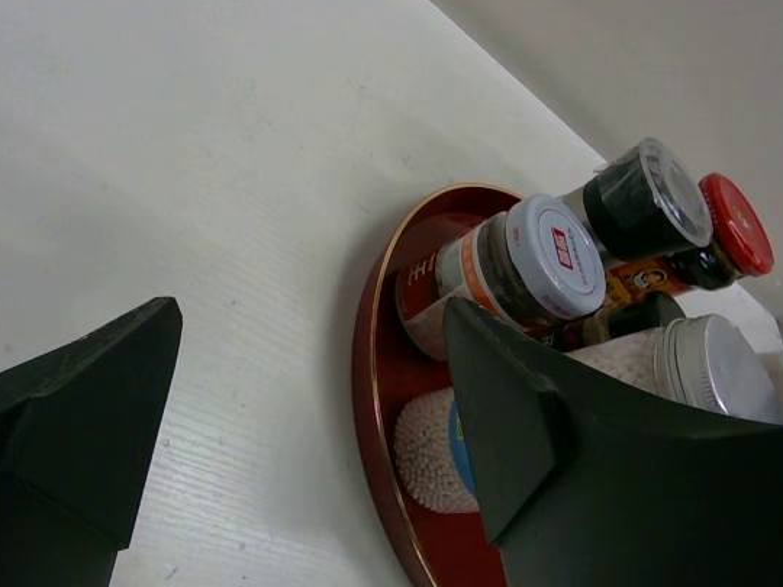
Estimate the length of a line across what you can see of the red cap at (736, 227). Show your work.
True size ~ 6.3 cm
Endpoints: (710, 174), (759, 274)
Size in the image = sqrt((759 - 710)**2 + (274 - 174)**2) = 111 px
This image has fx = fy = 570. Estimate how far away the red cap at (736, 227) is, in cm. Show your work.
Depth = focal length * true size / size in the image = 570 * 6.3 / 111 = 32.4 cm
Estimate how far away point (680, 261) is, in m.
0.331
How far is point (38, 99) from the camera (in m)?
0.245
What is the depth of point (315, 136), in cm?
34.4
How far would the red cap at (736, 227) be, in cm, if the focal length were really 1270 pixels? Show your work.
Depth = focal length * true size / size in the image = 1270 * 6.3 / 111 = 72.1 cm
